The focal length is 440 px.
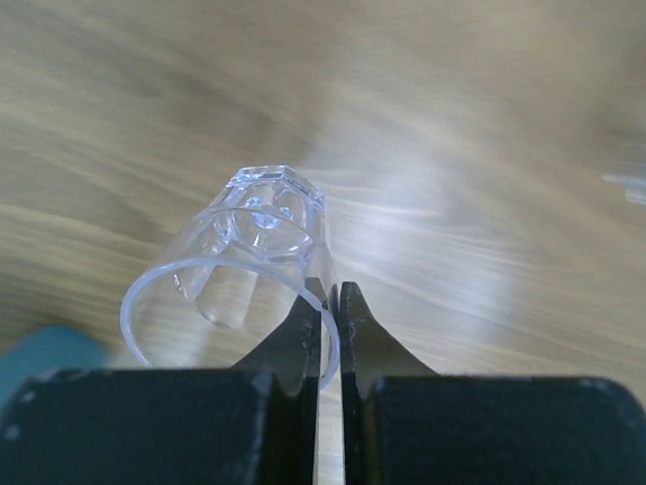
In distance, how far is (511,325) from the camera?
314 millimetres

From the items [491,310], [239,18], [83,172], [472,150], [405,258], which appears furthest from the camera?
[491,310]

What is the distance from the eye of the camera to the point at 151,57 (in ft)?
0.660

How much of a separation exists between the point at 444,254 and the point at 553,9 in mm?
144

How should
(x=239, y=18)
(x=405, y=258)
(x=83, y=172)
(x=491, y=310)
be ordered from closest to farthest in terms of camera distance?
1. (x=239, y=18)
2. (x=83, y=172)
3. (x=405, y=258)
4. (x=491, y=310)

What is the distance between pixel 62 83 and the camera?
20.2cm

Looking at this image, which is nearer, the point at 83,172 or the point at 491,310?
the point at 83,172

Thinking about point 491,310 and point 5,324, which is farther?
point 491,310

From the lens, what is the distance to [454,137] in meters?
0.238

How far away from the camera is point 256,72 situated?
210 millimetres

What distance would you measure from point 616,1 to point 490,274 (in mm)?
165

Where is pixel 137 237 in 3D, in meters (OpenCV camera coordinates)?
(-0.102, -0.002, 0.243)

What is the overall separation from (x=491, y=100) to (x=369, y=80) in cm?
6.9

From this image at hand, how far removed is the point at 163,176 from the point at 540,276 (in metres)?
0.248

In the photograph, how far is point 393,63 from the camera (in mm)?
215

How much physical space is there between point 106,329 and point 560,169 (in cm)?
29.0

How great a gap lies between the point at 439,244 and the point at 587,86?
0.391 feet

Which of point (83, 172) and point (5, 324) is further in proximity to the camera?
point (5, 324)

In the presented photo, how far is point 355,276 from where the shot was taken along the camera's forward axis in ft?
0.900

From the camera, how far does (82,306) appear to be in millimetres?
260

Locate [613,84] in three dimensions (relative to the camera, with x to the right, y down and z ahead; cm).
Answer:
(16.1, -8.7, 23.5)

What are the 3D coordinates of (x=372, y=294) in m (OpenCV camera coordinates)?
(0.032, 0.033, 0.283)

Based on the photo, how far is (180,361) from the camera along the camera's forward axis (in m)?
0.285
